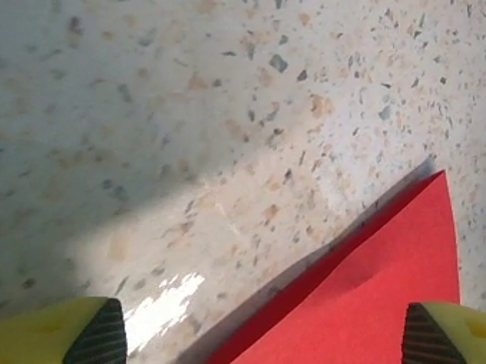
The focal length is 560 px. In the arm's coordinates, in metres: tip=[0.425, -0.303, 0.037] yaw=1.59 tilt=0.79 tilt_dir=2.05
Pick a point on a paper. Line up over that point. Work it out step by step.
Paper: pixel (350, 353)
Where the gripper would land: (185, 281)
Error right in the image: about 0.049 m
Error up in the image: about -0.034 m
Image right, in the arm's axes = (cos(yaw), sin(yaw)) = (cos(1.59), sin(1.59)) = (-0.019, 1.000)
Image up, in the arm's axes = (-sin(yaw), cos(yaw)) = (-1.000, -0.019)
Move = error right * image right + error up * image up = 0.049 * (-0.019, 1.000) + (-0.034) * (-1.000, -0.019) = (0.033, 0.050) m
Goal = tip + move = (0.425, -0.303) + (0.033, 0.050) = (0.458, -0.253) m
Length of the move = sqrt(0.033^2 + 0.050^2) = 0.060 m
Already lined up (within 0.02 m)? 0.060 >= 0.02, so no
